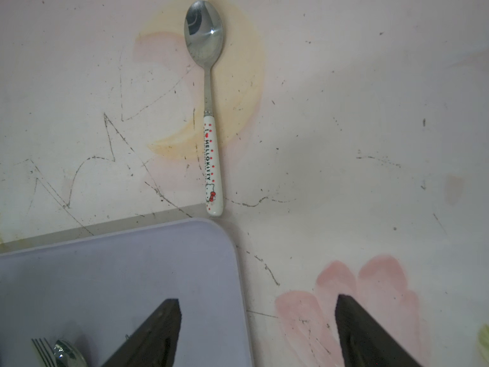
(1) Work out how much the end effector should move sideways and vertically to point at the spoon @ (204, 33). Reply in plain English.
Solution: 1.8 inches to the left and 4.5 inches up in the end effector's frame.
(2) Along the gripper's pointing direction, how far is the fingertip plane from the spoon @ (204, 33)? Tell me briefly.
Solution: 6.0 inches ahead.
